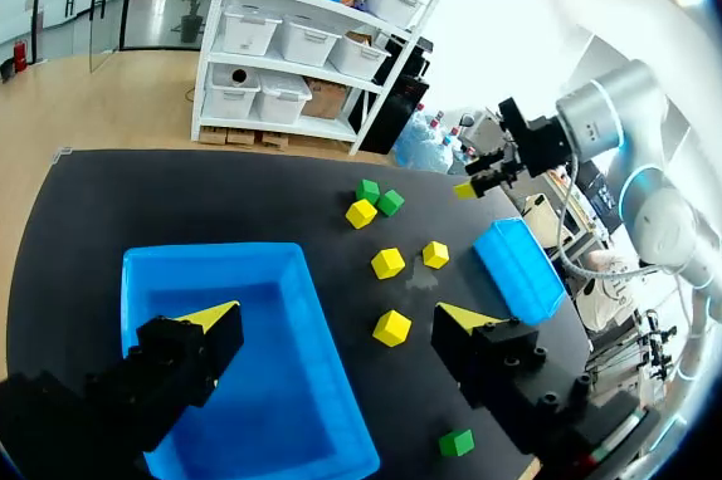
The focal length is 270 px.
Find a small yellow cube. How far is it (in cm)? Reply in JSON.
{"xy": [388, 264], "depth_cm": 34.1}
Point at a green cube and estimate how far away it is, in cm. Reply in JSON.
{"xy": [390, 204], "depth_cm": 43.9}
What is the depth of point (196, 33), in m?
2.076
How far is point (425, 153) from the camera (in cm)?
174.3
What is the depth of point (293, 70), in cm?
125.8
